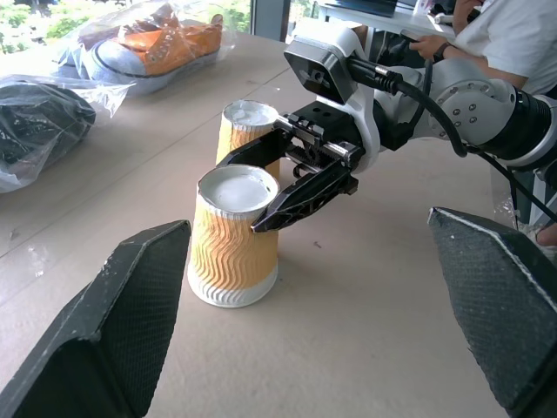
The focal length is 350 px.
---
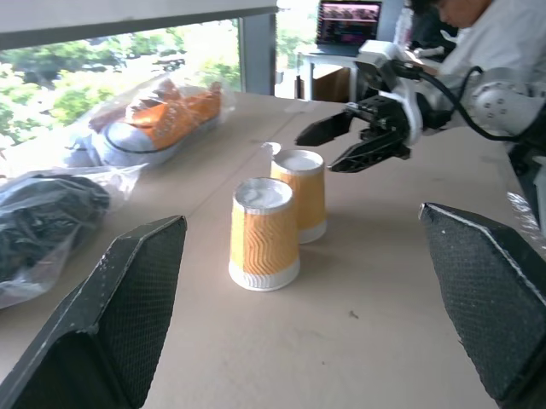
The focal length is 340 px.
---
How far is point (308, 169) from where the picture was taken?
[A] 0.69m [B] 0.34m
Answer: B
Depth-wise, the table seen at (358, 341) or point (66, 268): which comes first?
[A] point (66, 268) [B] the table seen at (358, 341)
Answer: B
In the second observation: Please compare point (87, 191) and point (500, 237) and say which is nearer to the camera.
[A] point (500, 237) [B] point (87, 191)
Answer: A
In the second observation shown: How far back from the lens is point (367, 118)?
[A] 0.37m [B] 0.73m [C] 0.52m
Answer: A
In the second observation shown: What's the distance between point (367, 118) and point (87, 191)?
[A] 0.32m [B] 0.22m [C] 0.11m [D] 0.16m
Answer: A
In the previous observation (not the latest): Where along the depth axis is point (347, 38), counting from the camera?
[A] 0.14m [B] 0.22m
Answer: B
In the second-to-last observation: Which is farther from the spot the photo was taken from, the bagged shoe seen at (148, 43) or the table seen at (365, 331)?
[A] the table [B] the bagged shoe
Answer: B
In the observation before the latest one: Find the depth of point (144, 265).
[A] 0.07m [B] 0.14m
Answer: A
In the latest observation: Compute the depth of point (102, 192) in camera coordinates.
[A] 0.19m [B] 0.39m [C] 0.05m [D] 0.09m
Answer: B
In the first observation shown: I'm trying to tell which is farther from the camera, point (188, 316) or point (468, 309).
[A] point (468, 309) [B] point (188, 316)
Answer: B
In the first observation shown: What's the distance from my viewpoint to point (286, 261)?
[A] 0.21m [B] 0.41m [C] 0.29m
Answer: C
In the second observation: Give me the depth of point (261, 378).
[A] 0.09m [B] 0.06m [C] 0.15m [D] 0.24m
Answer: D
